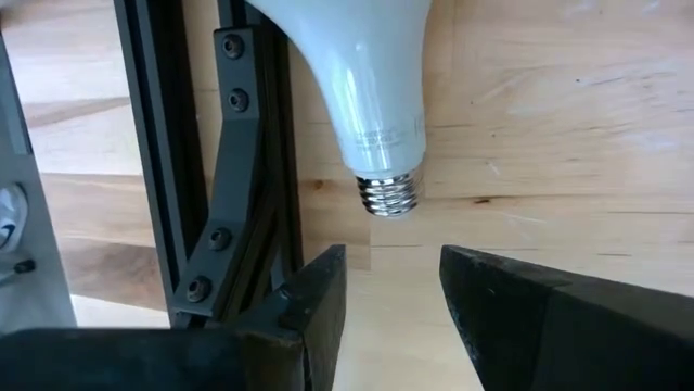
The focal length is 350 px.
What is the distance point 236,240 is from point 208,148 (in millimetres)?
62

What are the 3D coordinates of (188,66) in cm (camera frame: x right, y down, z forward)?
(-7.0, -5.7, 15.1)

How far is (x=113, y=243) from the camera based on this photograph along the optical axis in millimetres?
197

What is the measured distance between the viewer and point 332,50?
0.305 ft

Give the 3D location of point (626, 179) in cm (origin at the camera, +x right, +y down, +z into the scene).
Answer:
(9.0, -0.6, 11.4)

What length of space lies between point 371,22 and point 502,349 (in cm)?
8.1

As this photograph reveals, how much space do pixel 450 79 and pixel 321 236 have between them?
0.082 m

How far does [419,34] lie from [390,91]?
0.018 metres

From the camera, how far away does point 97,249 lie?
0.662 feet

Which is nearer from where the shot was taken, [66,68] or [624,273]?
[624,273]

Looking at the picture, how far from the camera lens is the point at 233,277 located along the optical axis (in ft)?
0.379

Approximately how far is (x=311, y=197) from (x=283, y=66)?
0.054 m

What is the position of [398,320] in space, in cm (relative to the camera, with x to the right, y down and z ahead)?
(2.1, 5.3, 15.2)

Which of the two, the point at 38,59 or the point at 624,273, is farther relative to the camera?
the point at 38,59

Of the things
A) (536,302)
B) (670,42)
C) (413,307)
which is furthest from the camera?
(413,307)

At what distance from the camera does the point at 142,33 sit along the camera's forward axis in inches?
5.31

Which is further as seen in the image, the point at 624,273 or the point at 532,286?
the point at 624,273

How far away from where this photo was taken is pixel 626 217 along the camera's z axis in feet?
0.380

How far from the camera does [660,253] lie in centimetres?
11.5

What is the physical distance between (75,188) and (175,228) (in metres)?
0.089

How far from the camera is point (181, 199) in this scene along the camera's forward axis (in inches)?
6.01

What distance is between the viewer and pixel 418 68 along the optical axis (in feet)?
0.334

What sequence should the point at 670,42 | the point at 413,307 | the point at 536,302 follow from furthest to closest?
the point at 413,307 > the point at 670,42 > the point at 536,302
